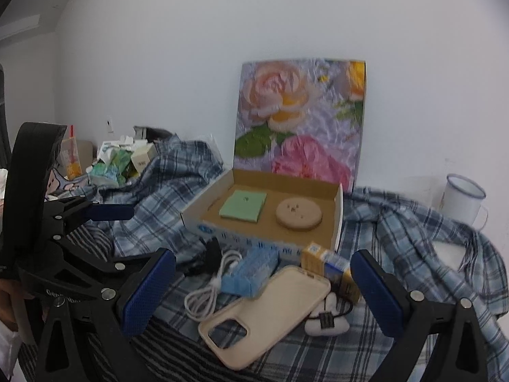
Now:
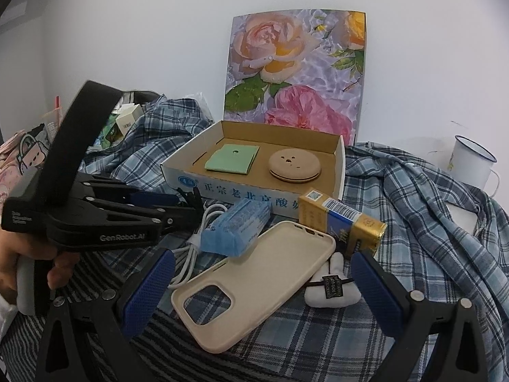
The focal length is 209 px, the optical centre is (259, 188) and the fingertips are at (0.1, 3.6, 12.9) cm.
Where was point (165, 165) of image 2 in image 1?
[185, 214]
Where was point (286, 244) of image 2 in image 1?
[291, 286]
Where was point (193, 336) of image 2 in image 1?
[219, 357]
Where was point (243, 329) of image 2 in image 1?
[257, 352]
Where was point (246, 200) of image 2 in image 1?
[258, 250]
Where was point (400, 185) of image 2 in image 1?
[391, 230]
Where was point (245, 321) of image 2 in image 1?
[259, 346]
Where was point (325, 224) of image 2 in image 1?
[322, 271]
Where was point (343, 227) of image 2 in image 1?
[336, 274]
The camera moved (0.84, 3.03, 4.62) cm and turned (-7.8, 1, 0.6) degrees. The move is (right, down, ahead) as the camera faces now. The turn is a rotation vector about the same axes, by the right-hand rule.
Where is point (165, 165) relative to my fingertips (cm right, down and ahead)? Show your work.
Same point in image 1: (185, 214)
Lens distortion: too large to triangulate
Estimated depth ≈ 28.1 cm
Right of the camera ≈ -13.6 cm
Down from the camera ≈ -3.3 cm
Offset = (right, down, depth) − fingertips = (-13.6, -3.3, 28.1) − (0.1, 3.6, 12.9) = (-13.7, -6.9, 15.2) cm
Between the fingers? no
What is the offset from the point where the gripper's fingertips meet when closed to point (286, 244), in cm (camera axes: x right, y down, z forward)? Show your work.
Same point in image 1: (291, 286)
Lens distortion: small
With the camera's turn undone = (291, 286) rotated by (7.8, -1, -0.6) degrees = (287, 253)
Parallax in y = 253 − 244 = 9 px, too small to triangulate
Estimated depth ≈ 19.5 cm
Right of the camera ≈ 2.6 cm
Down from the camera ≈ 5.4 cm
Offset = (right, down, depth) − fingertips = (2.6, 5.4, 19.5) − (0.1, 3.6, 12.9) = (2.5, 1.8, 6.6) cm
Between the fingers? no
